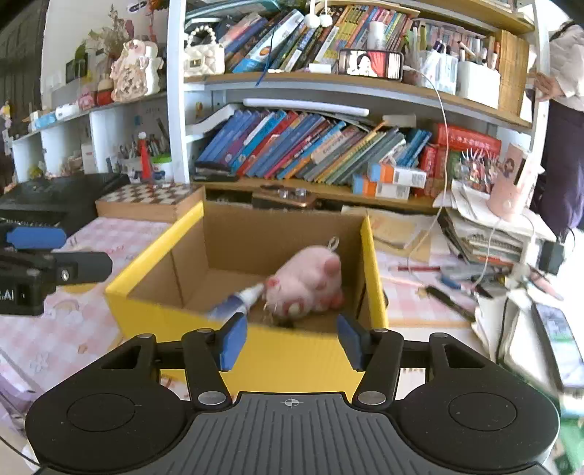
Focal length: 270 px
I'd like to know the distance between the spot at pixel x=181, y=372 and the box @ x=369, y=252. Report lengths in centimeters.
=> 23.4
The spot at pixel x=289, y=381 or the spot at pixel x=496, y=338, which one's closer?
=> spot at pixel x=289, y=381
